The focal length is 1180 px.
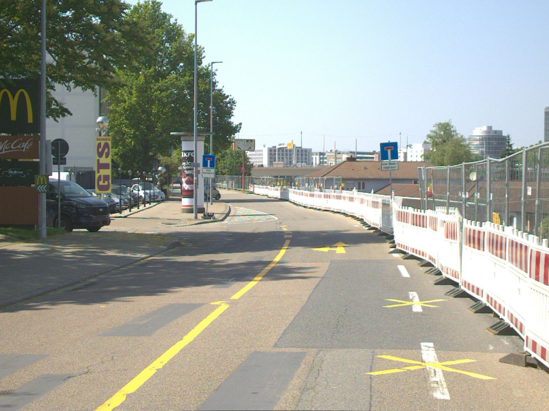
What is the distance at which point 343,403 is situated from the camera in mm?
8350

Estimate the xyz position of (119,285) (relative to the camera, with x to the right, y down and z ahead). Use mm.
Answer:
(-2566, 1315, 19440)

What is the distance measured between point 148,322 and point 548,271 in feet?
17.6

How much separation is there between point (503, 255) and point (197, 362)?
15.0ft

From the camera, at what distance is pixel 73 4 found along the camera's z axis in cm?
3643

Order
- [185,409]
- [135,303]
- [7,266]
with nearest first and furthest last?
[185,409]
[135,303]
[7,266]

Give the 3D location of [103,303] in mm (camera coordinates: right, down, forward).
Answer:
(-2330, 1334, 16018)

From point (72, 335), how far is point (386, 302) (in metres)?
4.89

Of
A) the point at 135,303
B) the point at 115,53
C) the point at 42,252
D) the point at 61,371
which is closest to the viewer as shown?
the point at 61,371

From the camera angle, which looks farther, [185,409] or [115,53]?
[115,53]

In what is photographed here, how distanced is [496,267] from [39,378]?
263 inches

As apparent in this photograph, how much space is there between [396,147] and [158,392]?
102ft

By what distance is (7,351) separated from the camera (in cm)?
1123

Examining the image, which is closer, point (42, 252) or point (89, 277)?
point (89, 277)

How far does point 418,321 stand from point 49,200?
2206cm

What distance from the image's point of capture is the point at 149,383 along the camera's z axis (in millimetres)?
9247

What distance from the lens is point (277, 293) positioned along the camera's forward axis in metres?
17.2

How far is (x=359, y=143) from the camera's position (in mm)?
39353

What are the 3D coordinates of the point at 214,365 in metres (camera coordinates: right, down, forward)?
(-0.51, 1.37, 10.09)

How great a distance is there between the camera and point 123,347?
1143 centimetres

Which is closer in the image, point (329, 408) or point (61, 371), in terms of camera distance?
point (329, 408)

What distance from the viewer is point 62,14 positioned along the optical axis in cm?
3338

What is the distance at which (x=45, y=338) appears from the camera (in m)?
12.3
